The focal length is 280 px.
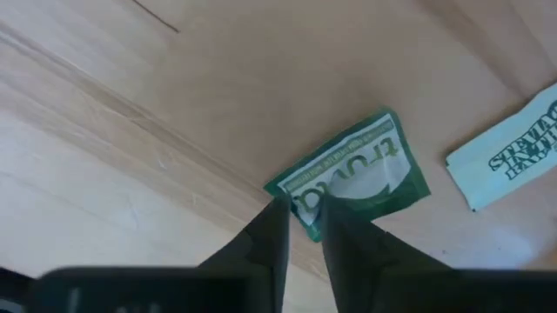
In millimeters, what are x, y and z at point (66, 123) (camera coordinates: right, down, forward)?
(-67, -10, 89)

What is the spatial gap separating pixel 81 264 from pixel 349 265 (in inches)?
4.44

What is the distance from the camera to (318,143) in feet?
0.33

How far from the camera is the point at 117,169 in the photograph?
98 mm

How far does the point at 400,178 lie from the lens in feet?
0.36

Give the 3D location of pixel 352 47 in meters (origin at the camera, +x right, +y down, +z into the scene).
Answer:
(0.023, -0.032, 0.085)

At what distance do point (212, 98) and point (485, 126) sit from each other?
97 mm

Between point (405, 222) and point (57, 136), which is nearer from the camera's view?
point (57, 136)

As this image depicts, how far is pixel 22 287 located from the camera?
0.12m

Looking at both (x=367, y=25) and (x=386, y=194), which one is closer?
(x=367, y=25)

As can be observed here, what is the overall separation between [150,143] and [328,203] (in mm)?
62

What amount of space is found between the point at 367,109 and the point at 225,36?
0.05m

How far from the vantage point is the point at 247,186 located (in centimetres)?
10.6

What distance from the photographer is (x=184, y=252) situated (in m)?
0.12

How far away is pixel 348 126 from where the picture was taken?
0.10 m

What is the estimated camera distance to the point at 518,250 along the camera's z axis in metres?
0.14

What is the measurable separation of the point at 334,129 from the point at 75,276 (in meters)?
0.08

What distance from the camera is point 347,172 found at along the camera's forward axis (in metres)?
0.10

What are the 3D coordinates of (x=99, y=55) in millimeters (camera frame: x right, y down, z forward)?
(-51, -29, 80)

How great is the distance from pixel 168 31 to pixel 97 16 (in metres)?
0.02
